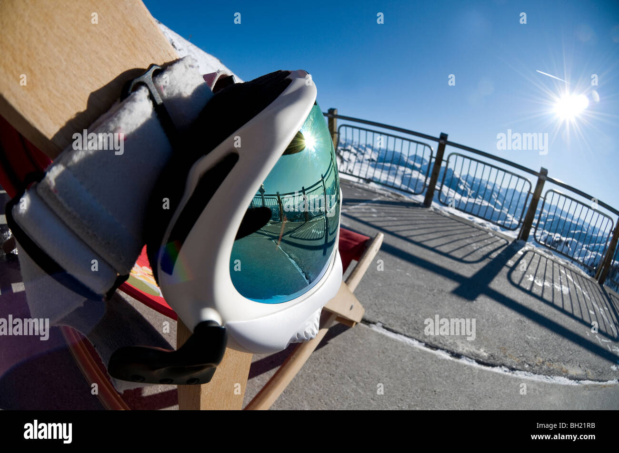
Operator: Looking at this photo, what's the depth of the ski goggles at [195, 216]?
Robot: 0.225 m
Operator: Looking at this photo, what's the depth of the mirrored goggle lens?
Robot: 0.245 m
Operator: I'm curious how wide the ski goggles at [195, 216] is.
Robot: 0.175 m
